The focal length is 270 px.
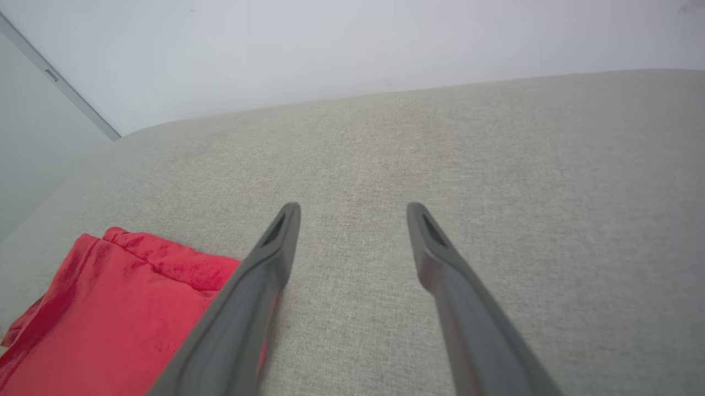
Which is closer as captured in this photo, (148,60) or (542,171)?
(542,171)

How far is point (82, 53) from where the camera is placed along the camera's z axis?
0.707 m

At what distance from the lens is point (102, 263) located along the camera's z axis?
0.810 ft

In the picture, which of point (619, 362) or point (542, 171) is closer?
point (619, 362)

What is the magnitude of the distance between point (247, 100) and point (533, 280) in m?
0.710

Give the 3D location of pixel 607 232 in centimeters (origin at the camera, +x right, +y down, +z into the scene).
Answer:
(18.2, 2.7, 18.4)

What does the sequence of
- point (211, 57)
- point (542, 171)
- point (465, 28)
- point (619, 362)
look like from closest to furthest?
point (619, 362) < point (542, 171) < point (465, 28) < point (211, 57)

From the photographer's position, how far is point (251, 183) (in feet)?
1.051

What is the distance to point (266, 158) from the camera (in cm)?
35.1

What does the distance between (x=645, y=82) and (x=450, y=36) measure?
0.290 m

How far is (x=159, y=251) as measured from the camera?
0.254 metres

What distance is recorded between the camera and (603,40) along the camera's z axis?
41.5 centimetres

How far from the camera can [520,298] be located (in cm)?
17.1

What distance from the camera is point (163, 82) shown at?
716mm

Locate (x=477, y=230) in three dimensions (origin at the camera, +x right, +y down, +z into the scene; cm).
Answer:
(9.8, 2.7, 20.8)

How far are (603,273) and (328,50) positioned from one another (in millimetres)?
553

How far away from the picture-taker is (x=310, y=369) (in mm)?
176

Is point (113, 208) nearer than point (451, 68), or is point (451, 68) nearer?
point (113, 208)

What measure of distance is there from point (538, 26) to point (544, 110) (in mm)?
253

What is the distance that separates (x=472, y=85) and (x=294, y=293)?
35.2cm

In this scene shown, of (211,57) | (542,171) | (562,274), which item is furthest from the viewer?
(211,57)

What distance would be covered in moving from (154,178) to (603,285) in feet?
1.692

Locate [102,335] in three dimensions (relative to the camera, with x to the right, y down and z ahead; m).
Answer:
(-0.204, 0.115, 0.209)
